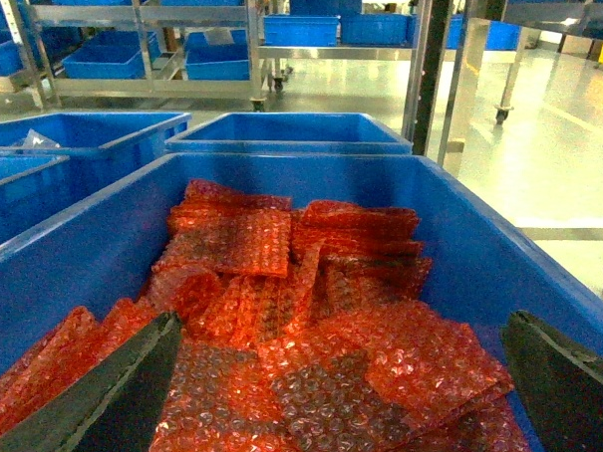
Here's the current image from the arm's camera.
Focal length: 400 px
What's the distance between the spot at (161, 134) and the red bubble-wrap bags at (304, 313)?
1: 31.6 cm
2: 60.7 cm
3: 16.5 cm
2: 60.7 cm
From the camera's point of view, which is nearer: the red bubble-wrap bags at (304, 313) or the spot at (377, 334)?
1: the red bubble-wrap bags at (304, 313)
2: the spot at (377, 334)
2: the spot at (377, 334)
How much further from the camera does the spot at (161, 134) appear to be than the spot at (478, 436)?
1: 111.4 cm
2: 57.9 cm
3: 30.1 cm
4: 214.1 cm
2: 57.9 cm
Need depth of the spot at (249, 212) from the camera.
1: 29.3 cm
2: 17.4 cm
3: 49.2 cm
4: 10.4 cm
3: 49.2 cm
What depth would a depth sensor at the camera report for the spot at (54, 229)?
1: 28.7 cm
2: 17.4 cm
1: 28.7 cm
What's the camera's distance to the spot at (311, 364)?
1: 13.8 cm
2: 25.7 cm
2: 25.7 cm
